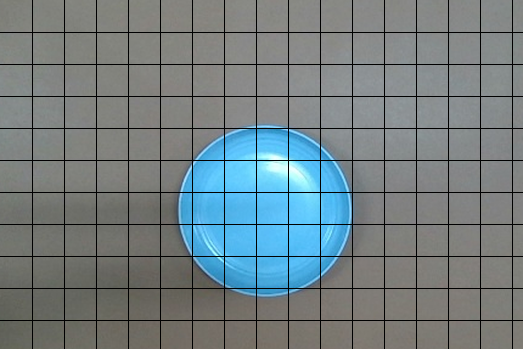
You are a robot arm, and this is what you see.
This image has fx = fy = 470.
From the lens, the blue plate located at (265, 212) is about 55.3 cm away.
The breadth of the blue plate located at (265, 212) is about 19.9 cm.
